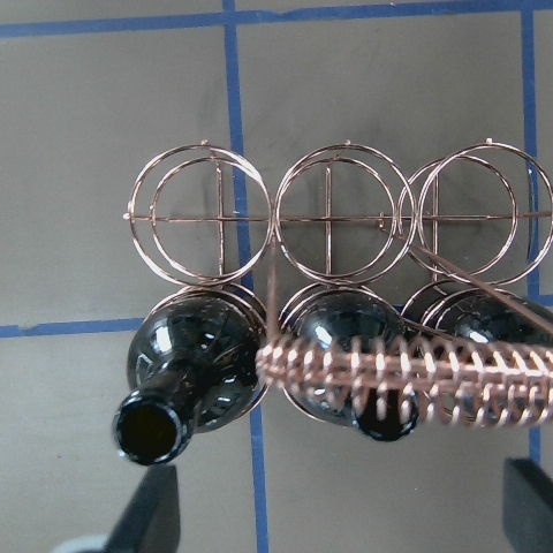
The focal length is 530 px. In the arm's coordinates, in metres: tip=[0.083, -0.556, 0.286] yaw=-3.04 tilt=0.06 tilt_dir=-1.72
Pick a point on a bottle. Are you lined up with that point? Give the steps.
Bottle: at (191, 369)
Going straight down, the gripper lands at: (308, 334)
Gap right in the picture: about -0.057 m
Gap up in the picture: about 0.017 m (measured parallel to the ground, though from here the point appears below the landing spot)
Picture right, in the arm's axes = (cos(yaw), sin(yaw)) = (cos(-3.04), sin(-3.04)) = (-0.995, -0.101)
Picture up, in the arm's axes = (-sin(yaw), cos(yaw)) = (0.101, -0.995)
Move = gap right * picture right + gap up * picture up = -0.057 * (-0.995, -0.101) + 0.017 * (0.101, -0.995) = (0.058, -0.011) m
Goal = tip + move = (0.083, -0.556) + (0.058, -0.011) = (0.141, -0.567) m
Distance to move = sqrt(0.058^2 + (-0.011)^2) = 0.059 m
Lined up (within 0.02 m)? 0.059 >= 0.02, so no
